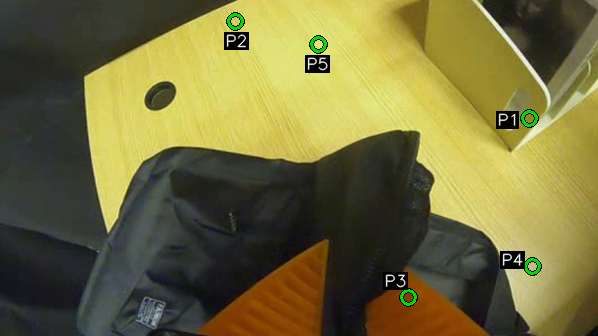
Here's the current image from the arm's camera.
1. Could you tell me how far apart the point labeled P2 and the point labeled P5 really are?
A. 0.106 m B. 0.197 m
B.
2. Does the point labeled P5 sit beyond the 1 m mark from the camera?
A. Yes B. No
B.
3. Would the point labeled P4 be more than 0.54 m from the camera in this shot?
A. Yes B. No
B.
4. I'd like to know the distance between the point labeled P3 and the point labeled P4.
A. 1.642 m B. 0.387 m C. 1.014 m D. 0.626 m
B.
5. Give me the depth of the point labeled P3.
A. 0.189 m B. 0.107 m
B.
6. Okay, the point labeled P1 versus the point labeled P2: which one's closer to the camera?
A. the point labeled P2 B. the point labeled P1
B.
